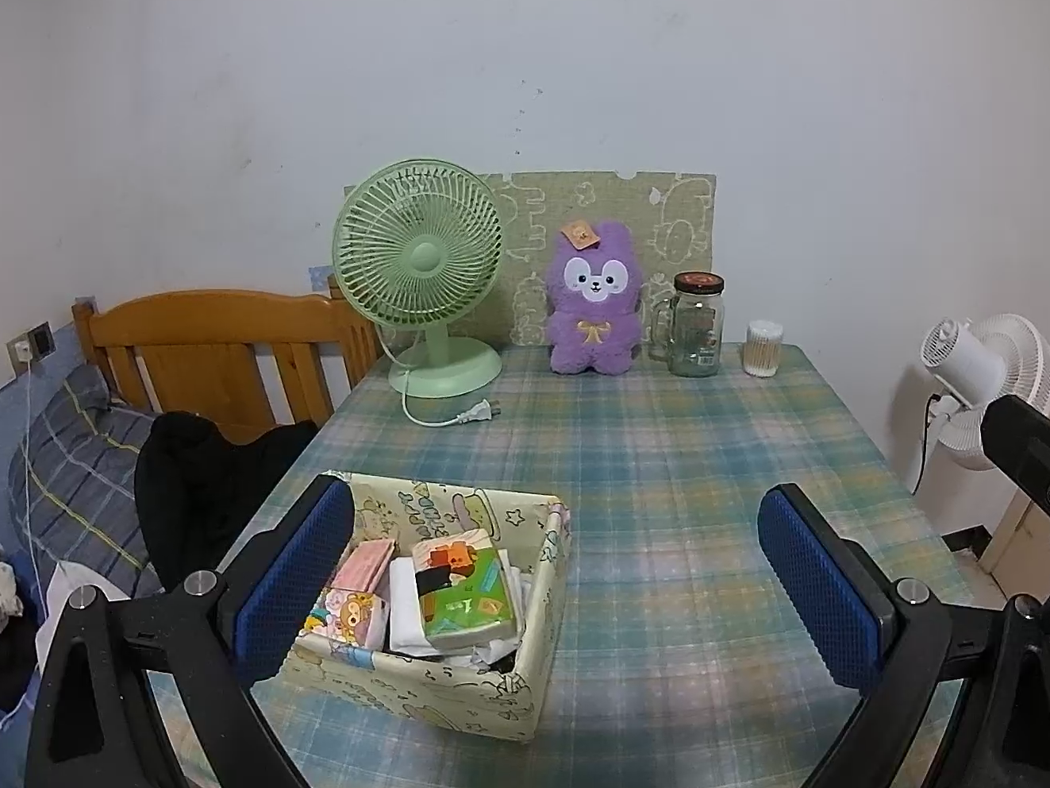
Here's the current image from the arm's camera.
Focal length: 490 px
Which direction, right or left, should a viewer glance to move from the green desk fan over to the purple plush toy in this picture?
right
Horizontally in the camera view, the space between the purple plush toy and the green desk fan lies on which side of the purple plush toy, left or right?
left
